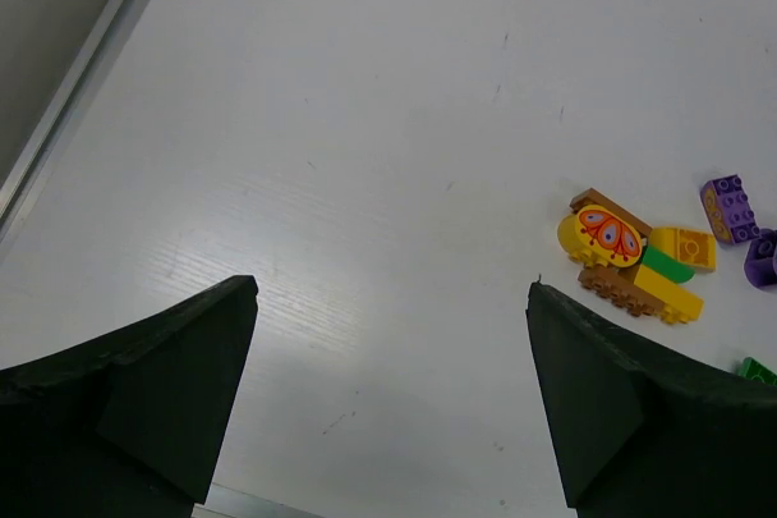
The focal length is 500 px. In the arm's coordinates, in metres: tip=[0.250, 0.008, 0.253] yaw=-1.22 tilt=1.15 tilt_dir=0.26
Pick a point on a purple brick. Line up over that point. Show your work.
Purple brick: at (725, 202)
Spot straight below the gripper: (336, 337)
Offset right in the picture ≈ 0.340 m
Offset up in the picture ≈ 0.124 m
Picture right, in the arm's axes = (cos(yaw), sin(yaw)) = (cos(-1.22), sin(-1.22)) = (0.344, -0.939)
Picture up, in the arm's axes = (-sin(yaw), cos(yaw)) = (0.939, 0.344)
Move = offset right × picture right + offset up × picture up = 0.340 × (0.344, -0.939) + 0.124 × (0.939, 0.344) = (0.233, -0.277) m
New position = tip + move = (0.250, 0.008) + (0.233, -0.277) = (0.483, -0.269) m
Distance to move = √(0.233² + (-0.277)²) = 0.362 m
Lined up before the move (within 0.02 m)? 0.362 ≥ 0.02, so no
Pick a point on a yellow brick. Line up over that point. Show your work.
Yellow brick: at (683, 307)
Spot straight below the gripper: (336, 337)
Offset right in the picture ≈ 0.278 m
Offset up in the picture ≈ 0.027 m
Picture right, in the arm's axes = (cos(yaw), sin(yaw)) = (cos(-1.22), sin(-1.22)) = (0.344, -0.939)
Picture up, in the arm's axes = (-sin(yaw), cos(yaw)) = (0.939, 0.344)
Move = offset right × picture right + offset up × picture up = 0.278 × (0.344, -0.939) + 0.027 × (0.939, 0.344) = (0.121, -0.252) m
New position = tip + move = (0.250, 0.008) + (0.121, -0.252) = (0.371, -0.244) m
Distance to move = √(0.121² + (-0.252)²) = 0.280 m
Lined up before the move (within 0.02 m)? 0.280 ≥ 0.02, so no
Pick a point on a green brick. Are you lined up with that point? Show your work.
Green brick: at (660, 262)
Spot straight below the gripper: (336, 337)
Offset right in the picture ≈ 0.260 m
Offset up in the picture ≈ 0.064 m
Picture right, in the arm's axes = (cos(yaw), sin(yaw)) = (cos(-1.22), sin(-1.22)) = (0.344, -0.939)
Picture up, in the arm's axes = (-sin(yaw), cos(yaw)) = (0.939, 0.344)
Move = offset right × picture right + offset up × picture up = 0.260 × (0.344, -0.939) + 0.064 × (0.939, 0.344) = (0.150, -0.222) m
New position = tip + move = (0.250, 0.008) + (0.150, -0.222) = (0.400, -0.214) m
Distance to move = √(0.150² + (-0.222)²) = 0.268 m
Lined up (within 0.02 m)? 0.268 ≥ 0.02, so no
